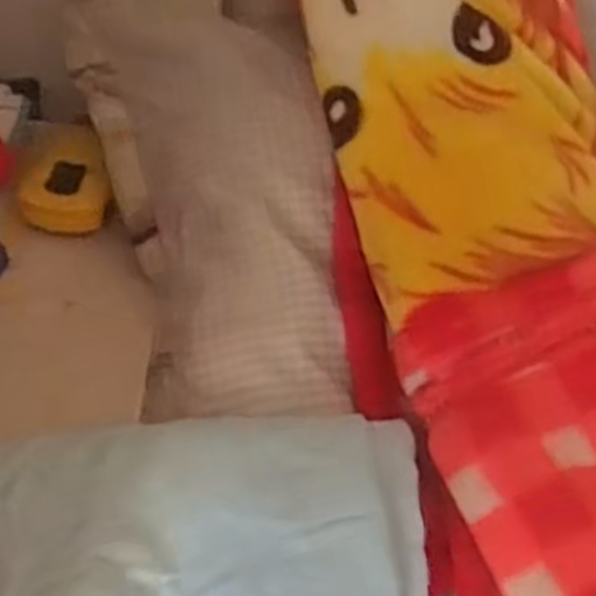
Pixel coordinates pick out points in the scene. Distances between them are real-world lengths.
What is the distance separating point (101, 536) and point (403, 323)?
0.231m

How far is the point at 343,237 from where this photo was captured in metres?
0.692

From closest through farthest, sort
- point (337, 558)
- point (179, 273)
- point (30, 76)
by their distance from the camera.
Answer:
point (337, 558) → point (179, 273) → point (30, 76)

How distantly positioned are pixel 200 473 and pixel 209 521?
31mm

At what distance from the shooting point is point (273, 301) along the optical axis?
67.8 centimetres

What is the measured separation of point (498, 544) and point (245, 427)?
0.174 metres

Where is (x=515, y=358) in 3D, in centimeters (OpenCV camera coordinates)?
(13.6, 3.8, 59.0)

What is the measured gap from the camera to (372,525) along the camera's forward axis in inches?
22.41

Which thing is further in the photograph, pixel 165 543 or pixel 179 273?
pixel 179 273

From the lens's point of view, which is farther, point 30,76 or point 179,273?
point 30,76

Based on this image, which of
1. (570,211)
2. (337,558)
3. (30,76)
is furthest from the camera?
(30,76)

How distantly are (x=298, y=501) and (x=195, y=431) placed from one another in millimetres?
80

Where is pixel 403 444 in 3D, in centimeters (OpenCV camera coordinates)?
(6.8, 9.4, 60.7)

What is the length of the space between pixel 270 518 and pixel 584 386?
213 mm

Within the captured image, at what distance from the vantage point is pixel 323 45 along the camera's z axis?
69.8 cm

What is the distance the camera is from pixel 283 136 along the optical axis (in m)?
0.734

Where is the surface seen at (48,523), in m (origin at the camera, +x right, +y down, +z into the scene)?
(-0.150, 0.136, 0.576)

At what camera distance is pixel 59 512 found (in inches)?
22.84

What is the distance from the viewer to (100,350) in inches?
31.90

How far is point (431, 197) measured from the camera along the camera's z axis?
25.11 inches

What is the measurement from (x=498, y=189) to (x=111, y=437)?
0.298 metres

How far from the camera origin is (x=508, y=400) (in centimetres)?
57.8
